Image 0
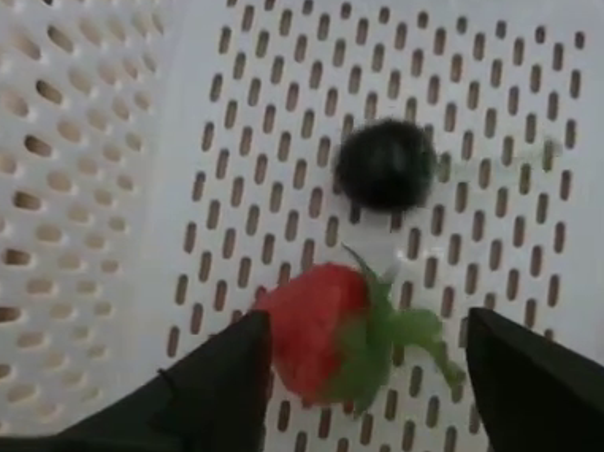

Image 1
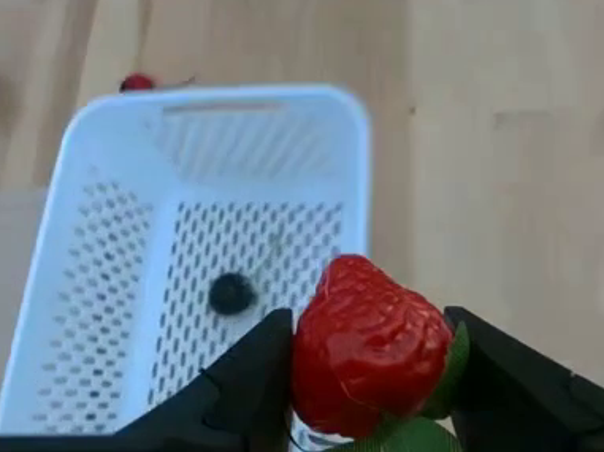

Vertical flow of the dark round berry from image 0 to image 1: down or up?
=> down
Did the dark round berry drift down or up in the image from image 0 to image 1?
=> down
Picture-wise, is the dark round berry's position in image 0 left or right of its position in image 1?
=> right
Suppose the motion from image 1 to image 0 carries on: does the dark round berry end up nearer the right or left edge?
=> right
